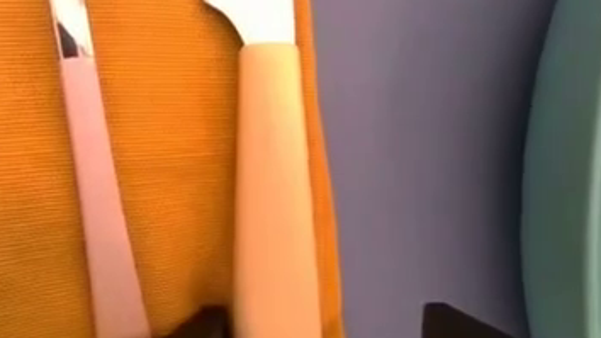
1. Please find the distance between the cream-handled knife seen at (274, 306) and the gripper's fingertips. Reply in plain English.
Measured from the fingertips, the cream-handled knife seen at (274, 306) is 1.4 cm away.
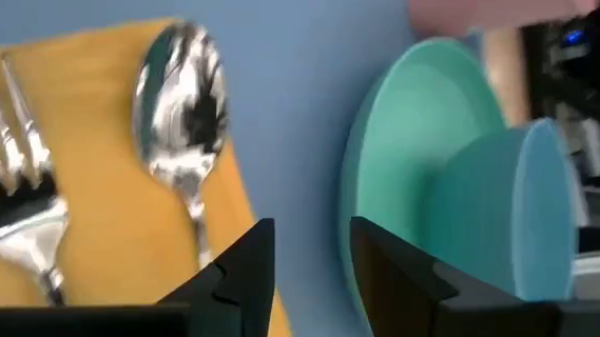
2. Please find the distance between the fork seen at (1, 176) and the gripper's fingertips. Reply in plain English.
Measured from the fingertips, the fork seen at (1, 176) is 10.6 cm away.
